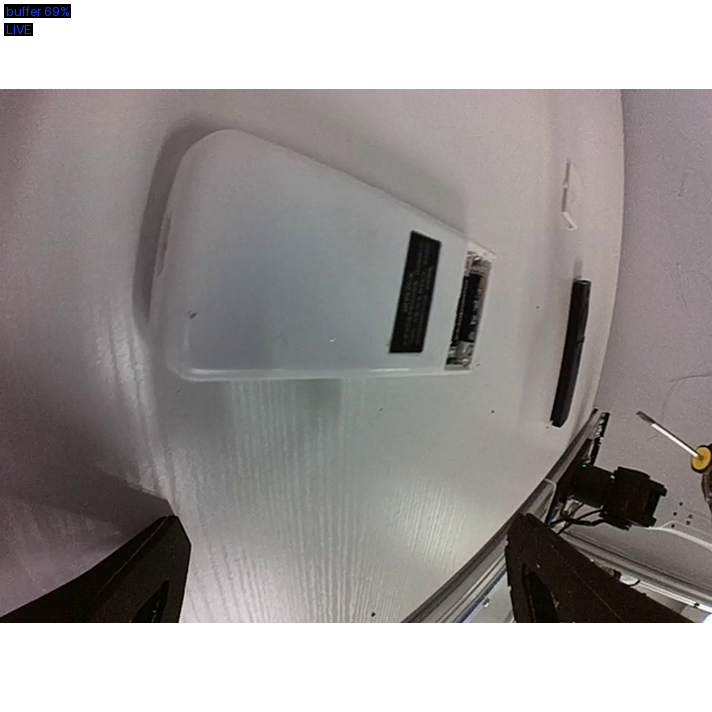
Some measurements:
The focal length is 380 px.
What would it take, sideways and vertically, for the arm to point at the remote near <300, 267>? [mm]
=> 10 to the left; 68 up
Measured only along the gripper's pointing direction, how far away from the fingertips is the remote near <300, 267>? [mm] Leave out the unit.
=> 24
